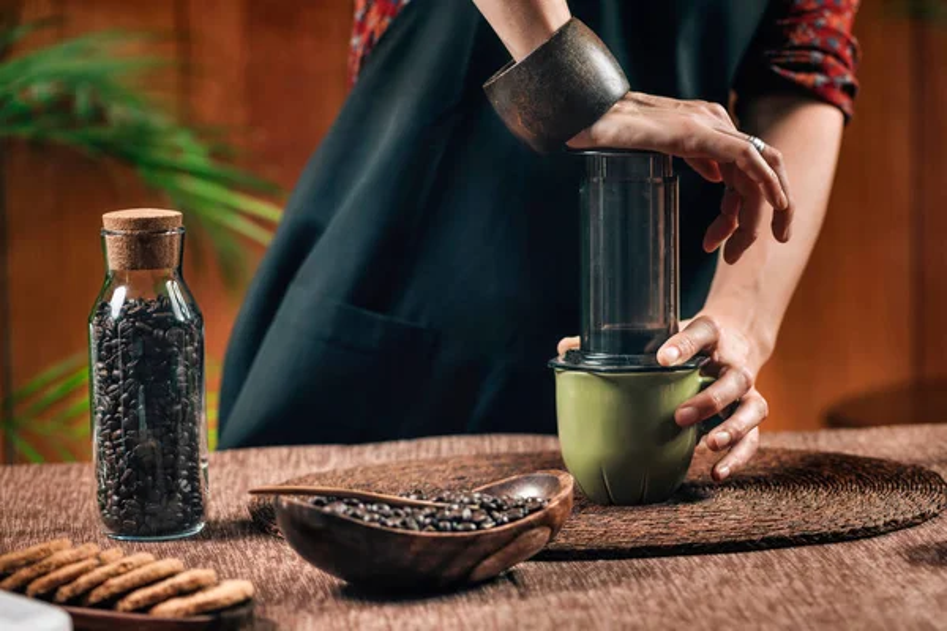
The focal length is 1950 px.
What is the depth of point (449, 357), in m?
1.670
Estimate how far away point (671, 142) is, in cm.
123.8
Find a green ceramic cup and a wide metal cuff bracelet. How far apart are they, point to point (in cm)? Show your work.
Green ceramic cup: at (625, 433), depth ≈ 126.6 cm
Wide metal cuff bracelet: at (557, 87), depth ≈ 124.3 cm
Gap in the image plane ≈ 22.6 cm
Depth gap = 126.6 - 124.3 = 2.3 cm
Distance = √(gap in the image plane² + depth gap²) = √(22.6² + 2.3²) = 22.7 cm
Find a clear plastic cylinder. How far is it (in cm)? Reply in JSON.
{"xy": [628, 254], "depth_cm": 128.8}
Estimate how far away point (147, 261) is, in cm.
121.2
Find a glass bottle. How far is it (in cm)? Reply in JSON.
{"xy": [149, 384], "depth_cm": 120.7}
